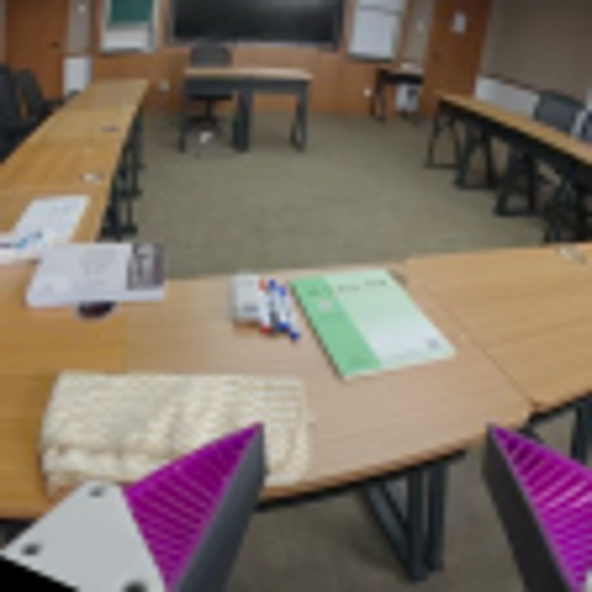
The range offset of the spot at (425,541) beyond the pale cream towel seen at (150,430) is 0.57m.
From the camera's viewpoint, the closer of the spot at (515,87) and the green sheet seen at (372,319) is the green sheet seen at (372,319).
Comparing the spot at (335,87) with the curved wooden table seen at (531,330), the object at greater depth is the spot at (335,87).
